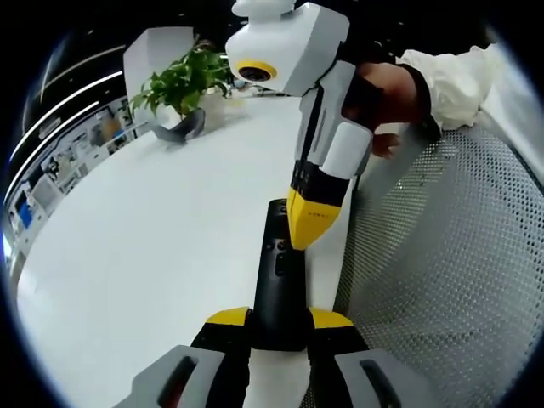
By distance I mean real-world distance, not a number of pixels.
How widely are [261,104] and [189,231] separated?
0.95 metres

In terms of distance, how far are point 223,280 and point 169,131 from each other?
43.4 centimetres

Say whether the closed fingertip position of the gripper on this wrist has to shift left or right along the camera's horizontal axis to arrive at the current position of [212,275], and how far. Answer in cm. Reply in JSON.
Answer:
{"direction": "left", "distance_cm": 5.9}

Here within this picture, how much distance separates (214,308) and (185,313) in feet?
0.09

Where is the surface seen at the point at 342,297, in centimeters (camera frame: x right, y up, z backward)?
(5.3, -6.9, -14.0)

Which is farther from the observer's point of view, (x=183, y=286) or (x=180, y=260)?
(x=180, y=260)

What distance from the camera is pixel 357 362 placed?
0.05 metres

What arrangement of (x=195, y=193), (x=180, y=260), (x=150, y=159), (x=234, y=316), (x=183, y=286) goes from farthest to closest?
1. (x=150, y=159)
2. (x=195, y=193)
3. (x=180, y=260)
4. (x=183, y=286)
5. (x=234, y=316)

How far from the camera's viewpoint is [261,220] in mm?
195

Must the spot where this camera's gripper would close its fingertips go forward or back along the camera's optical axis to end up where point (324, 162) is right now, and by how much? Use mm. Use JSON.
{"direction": "back", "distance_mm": 28}

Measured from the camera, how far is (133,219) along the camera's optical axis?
0.21m

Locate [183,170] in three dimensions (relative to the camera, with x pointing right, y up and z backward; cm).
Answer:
(-19.1, 9.4, -30.2)

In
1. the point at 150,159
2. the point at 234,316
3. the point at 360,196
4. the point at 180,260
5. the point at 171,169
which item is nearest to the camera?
the point at 234,316

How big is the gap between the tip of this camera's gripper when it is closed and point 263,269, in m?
0.02

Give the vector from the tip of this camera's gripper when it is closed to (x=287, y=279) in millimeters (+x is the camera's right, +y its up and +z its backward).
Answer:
(7, 6, -4)

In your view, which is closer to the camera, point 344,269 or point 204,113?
point 344,269

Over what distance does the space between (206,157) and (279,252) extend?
0.29m

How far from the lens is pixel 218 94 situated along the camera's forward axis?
18.03 inches

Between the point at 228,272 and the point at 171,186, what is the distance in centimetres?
20.7

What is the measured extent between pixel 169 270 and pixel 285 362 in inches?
5.32

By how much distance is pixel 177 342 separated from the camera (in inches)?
3.95

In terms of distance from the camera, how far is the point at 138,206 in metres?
0.23

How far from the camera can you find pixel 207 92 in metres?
0.42

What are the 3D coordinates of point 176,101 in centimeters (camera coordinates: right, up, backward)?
(-33.1, 36.9, -40.2)

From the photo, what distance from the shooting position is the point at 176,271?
14.9cm

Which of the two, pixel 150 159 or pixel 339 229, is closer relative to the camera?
pixel 339 229

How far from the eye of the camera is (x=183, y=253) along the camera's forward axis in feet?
0.54
